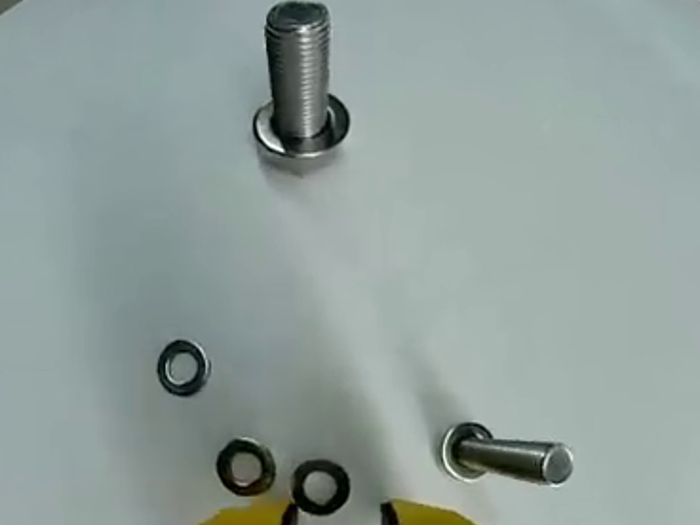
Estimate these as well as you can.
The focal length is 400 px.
Prompt: Check whether the distance from the camera to pixel (375, 48) is below 0.4 m. (Y/N)
Response: Y.

Prompt: For this image, determine the depth of pixel (78, 61). [meters] Digits only.
Response: 0.193

Prompt: Pixel (46, 506) is how far from the camera, in meters? Digits only.
Response: 0.102

Prompt: Estimate the camera's range to pixel (69, 236). [meters] Digits only.
Response: 0.146

Prompt: What's the distance between pixel (345, 143) and pixel (375, 48), in meters? Digits only.
Response: 0.077

Prompt: How distant is pixel (46, 506) from pixel (78, 61), in meters? Digits only.
Response: 0.256

Prompt: Compute the depth of pixel (436, 210) in camera coordinates. [meters] Digits only.
Response: 0.162

